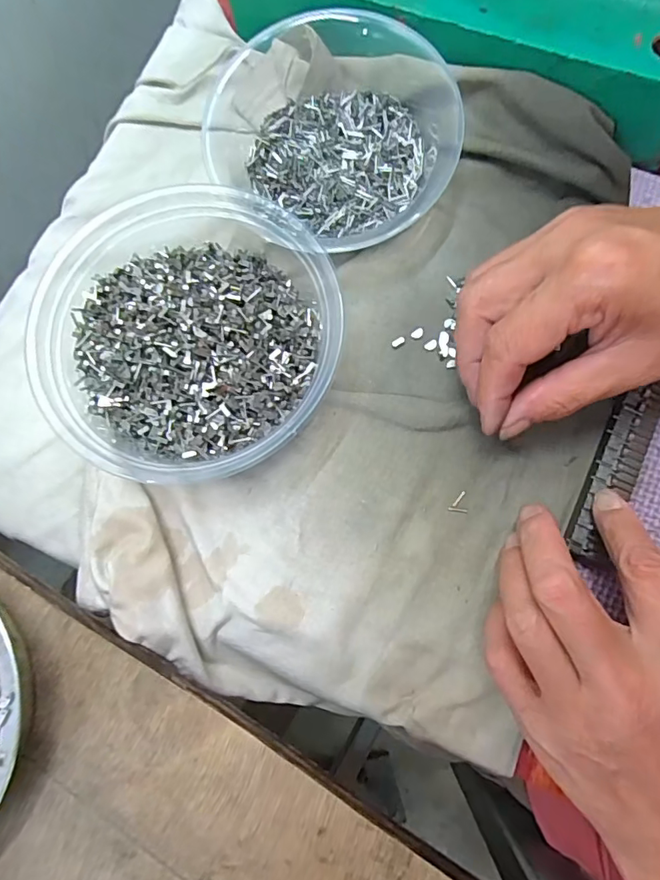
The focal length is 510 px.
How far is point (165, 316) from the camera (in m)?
0.216
